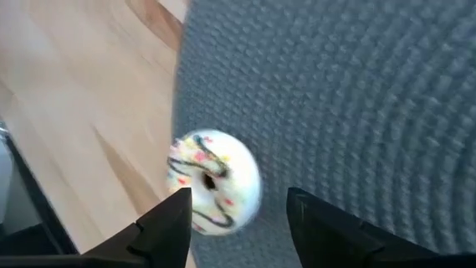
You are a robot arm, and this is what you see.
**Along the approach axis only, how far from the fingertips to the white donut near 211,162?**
2 centimetres.

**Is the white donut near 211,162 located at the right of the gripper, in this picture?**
No.

